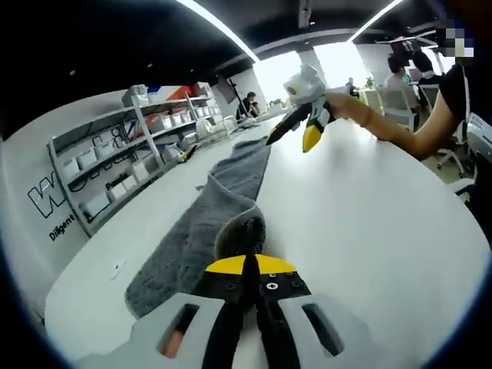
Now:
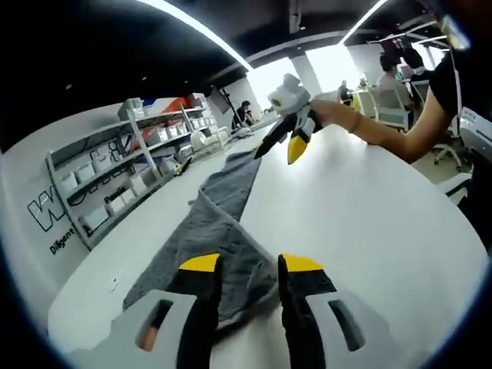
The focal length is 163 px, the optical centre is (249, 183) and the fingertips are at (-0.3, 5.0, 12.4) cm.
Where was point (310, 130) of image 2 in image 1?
[325, 120]
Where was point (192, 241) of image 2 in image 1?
[206, 225]
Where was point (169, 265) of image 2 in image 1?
[177, 250]
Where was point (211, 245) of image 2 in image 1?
[225, 230]
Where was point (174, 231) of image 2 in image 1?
[181, 216]
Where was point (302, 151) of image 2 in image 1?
[317, 141]
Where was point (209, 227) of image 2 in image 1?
[224, 211]
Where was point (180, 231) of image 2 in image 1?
[189, 215]
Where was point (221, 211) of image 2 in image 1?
[235, 195]
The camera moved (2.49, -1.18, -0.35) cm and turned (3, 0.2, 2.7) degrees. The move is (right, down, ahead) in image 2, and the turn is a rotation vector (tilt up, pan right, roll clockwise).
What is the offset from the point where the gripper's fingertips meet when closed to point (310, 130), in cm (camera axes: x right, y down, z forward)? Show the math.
In image 1: (325, 120)
Lens distortion: too large to triangulate
Depth ≈ 28.7 cm
Right of the camera ≈ 11.8 cm
Down from the camera ≈ -10.3 cm
Offset = (right, down, depth) − fingertips = (11.8, -10.3, 28.7) − (-0.3, 5.0, 12.4) = (12.1, -15.3, 16.3) cm
If I closed now, would that point be between the fingertips? no
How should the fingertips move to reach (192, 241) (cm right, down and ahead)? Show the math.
In image 1: (206, 225)
Lens distortion: too large to triangulate
Depth ≈ 25.3 cm
Right of the camera ≈ -9.6 cm
Down from the camera ≈ 9.8 cm
Offset = (right, down, depth) − fingertips = (-9.6, 9.8, 25.3) − (-0.3, 5.0, 12.4) = (-9.3, 4.8, 12.9) cm
If I closed now, would that point be between the fingertips? no
